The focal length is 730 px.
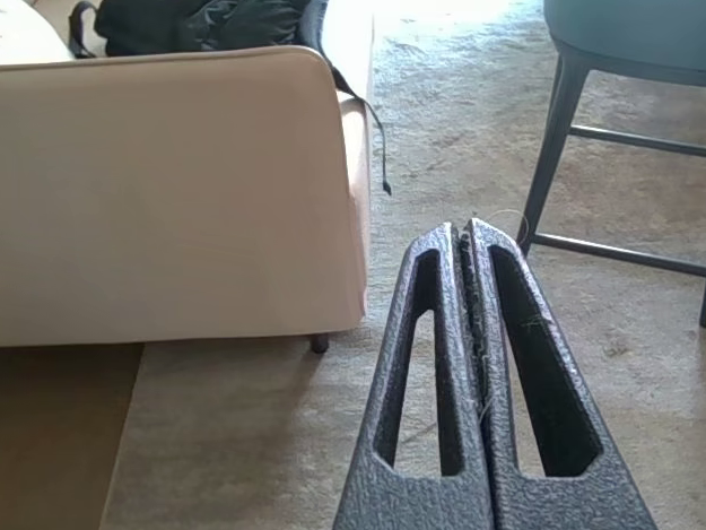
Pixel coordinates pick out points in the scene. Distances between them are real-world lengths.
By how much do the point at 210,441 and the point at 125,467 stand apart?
145 millimetres

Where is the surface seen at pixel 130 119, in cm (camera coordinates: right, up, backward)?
(-26.5, 17.4, -89.0)

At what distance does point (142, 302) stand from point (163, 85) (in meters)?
0.421

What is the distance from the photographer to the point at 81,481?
124.8 cm

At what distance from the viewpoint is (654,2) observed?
92.5 cm

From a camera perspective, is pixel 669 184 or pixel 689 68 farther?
pixel 669 184

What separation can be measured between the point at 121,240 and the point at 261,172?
0.248 m

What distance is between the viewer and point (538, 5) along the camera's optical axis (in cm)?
206.2

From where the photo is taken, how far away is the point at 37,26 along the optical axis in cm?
114.9

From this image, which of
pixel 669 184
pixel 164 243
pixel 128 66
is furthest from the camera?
pixel 669 184

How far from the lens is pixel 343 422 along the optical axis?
49.52 inches

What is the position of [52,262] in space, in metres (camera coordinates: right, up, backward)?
(-0.438, 0.003, -1.091)

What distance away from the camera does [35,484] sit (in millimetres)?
1255

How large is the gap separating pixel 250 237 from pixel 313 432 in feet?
1.296

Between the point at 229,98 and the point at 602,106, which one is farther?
the point at 602,106

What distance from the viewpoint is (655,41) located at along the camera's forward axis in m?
0.959

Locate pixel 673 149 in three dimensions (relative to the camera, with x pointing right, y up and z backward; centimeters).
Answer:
(65.7, 23.6, -144.7)

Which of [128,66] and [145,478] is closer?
[128,66]

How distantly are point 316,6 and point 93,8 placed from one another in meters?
0.387

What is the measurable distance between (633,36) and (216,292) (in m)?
0.711

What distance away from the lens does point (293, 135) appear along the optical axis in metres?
0.906

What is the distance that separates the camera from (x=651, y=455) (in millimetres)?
1158

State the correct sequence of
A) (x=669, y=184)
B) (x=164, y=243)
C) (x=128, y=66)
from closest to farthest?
(x=128, y=66) → (x=164, y=243) → (x=669, y=184)
